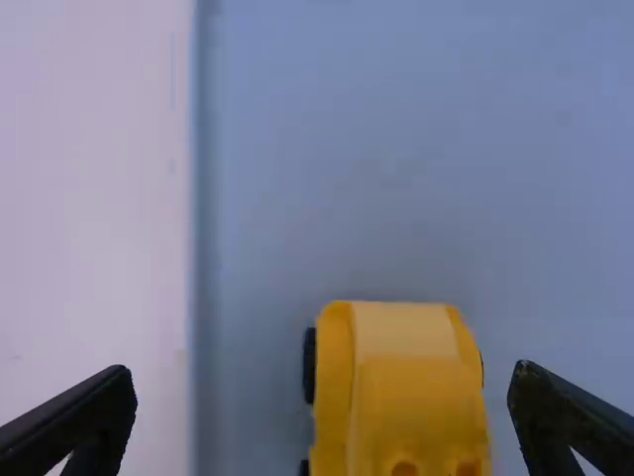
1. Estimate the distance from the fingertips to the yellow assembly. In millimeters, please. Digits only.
23
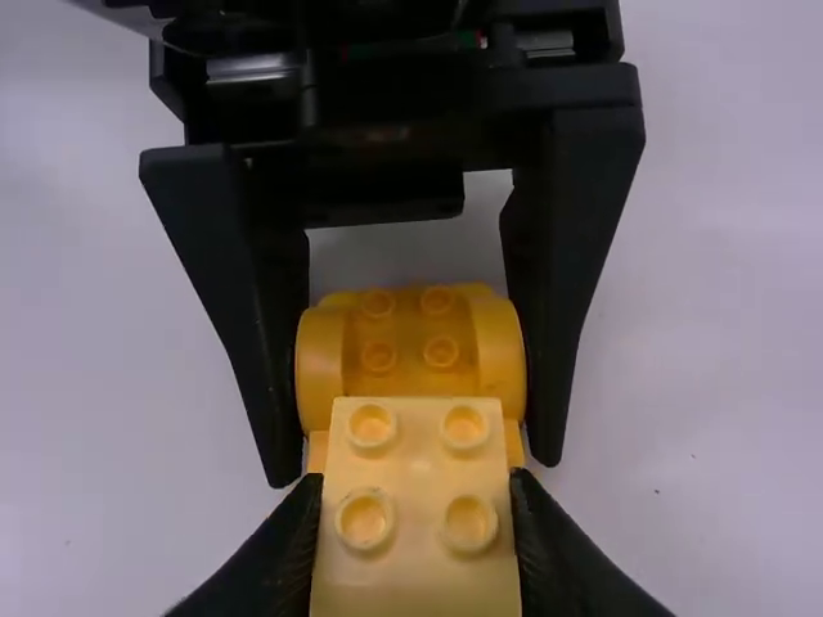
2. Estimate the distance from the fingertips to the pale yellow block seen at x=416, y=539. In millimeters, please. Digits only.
14
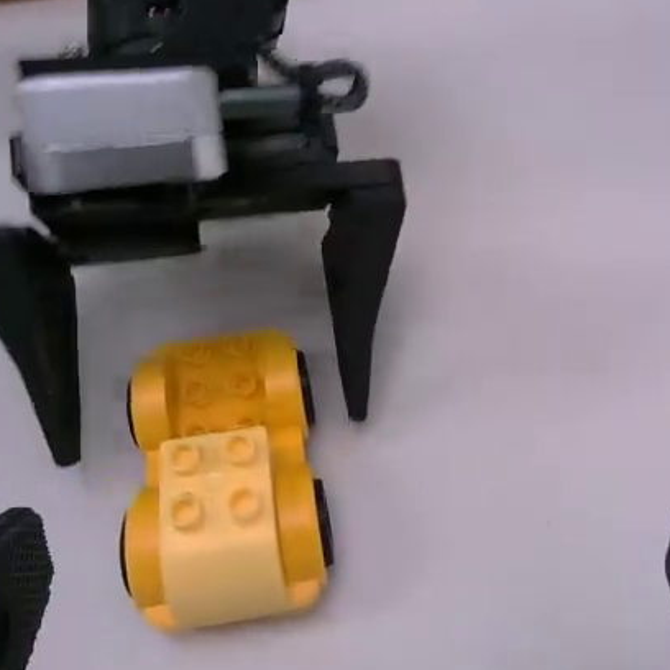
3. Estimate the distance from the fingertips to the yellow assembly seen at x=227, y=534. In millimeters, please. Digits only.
89
